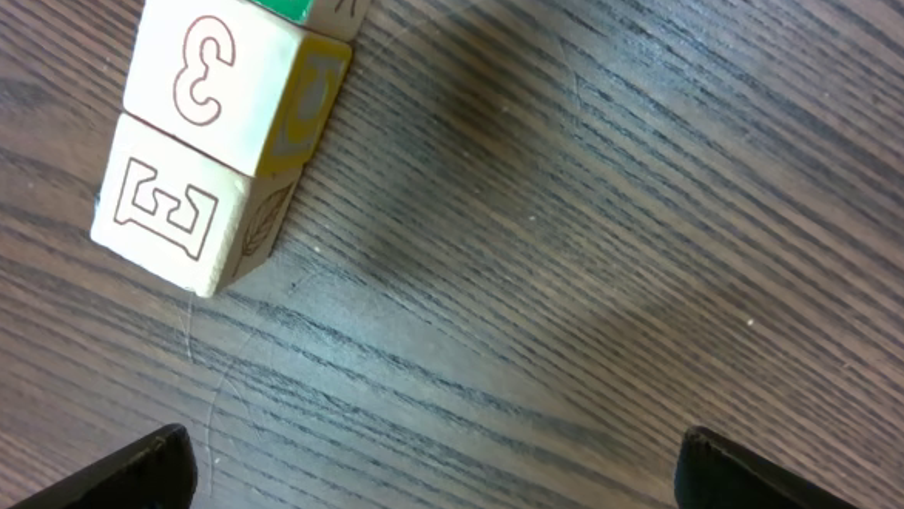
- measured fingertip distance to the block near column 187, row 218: 0.069 meters.
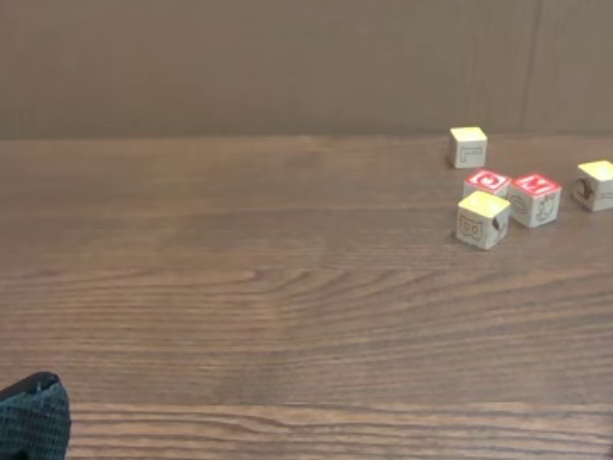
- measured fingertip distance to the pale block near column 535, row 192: 0.371 meters.
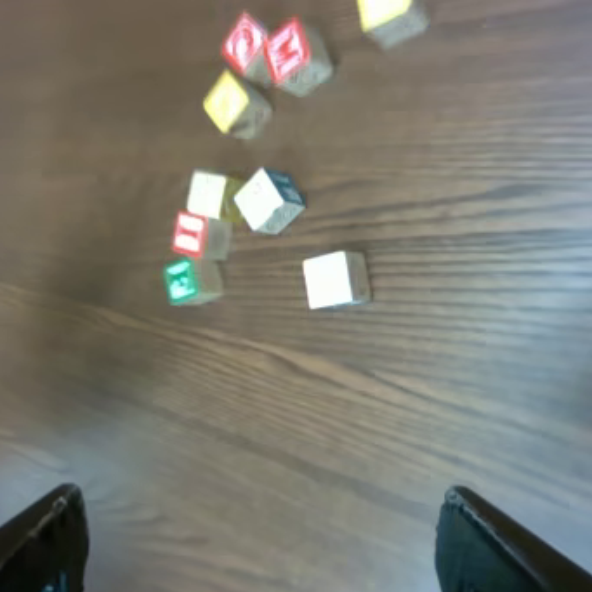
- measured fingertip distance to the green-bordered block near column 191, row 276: 0.322 meters.
